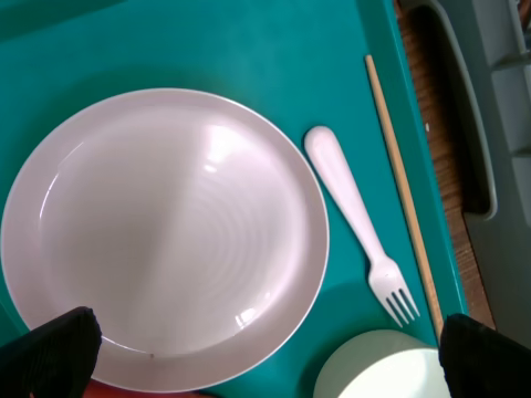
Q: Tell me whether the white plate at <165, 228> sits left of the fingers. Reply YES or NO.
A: YES
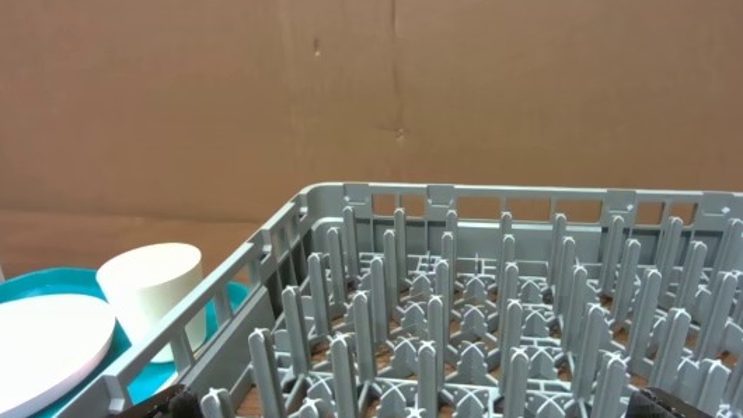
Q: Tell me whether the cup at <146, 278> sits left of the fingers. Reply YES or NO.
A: YES
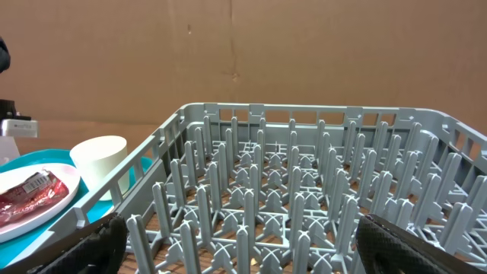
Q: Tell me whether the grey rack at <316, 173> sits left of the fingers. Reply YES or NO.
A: NO
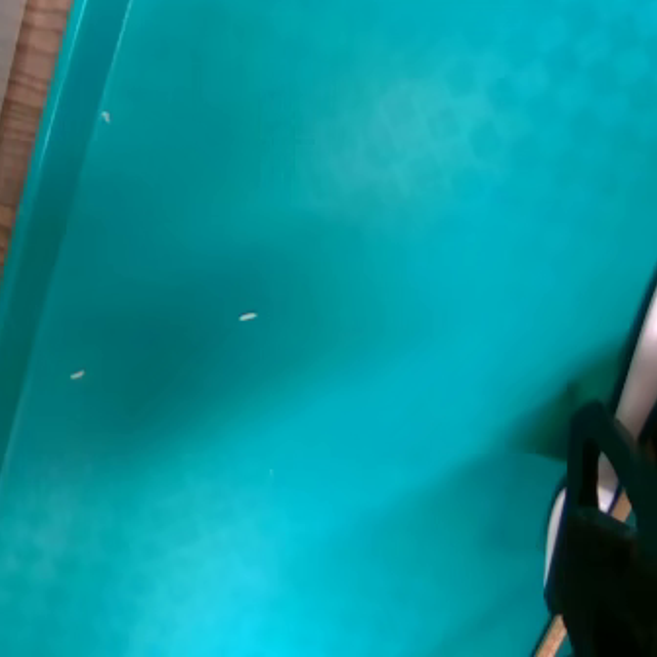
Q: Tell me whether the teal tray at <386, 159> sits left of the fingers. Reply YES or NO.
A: NO
